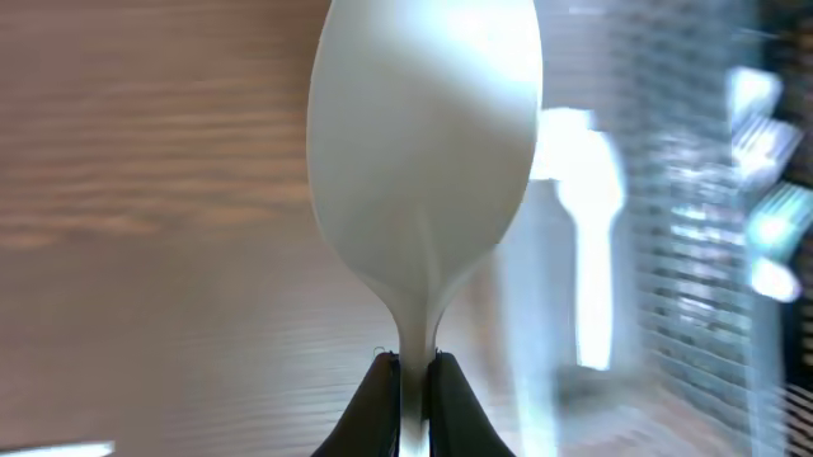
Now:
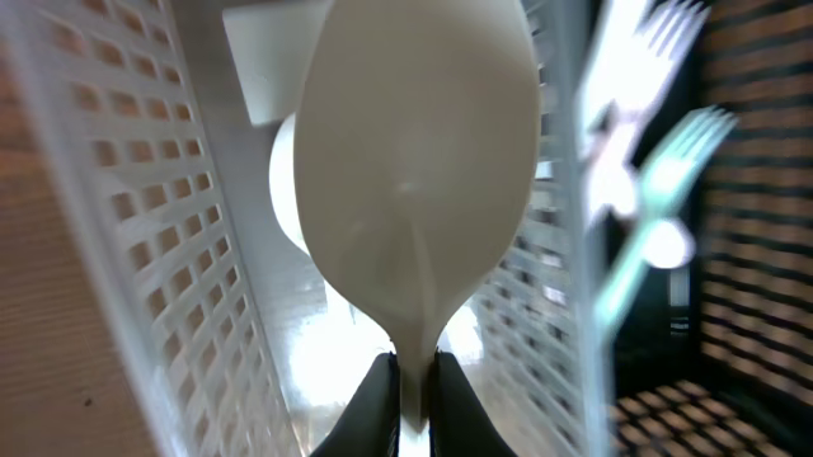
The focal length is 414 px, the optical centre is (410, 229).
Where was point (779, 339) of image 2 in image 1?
out of view
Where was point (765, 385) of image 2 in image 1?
out of view
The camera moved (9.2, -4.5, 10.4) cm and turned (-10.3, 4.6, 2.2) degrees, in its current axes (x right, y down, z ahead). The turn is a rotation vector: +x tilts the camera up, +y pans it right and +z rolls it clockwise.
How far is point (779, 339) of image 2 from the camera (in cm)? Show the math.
Match in image 1: out of view, so can't triangulate
Depth by eye ≈ 19.0 cm
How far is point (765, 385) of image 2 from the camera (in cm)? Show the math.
Match in image 1: out of view, so can't triangulate
Depth by eye ≈ 20.1 cm
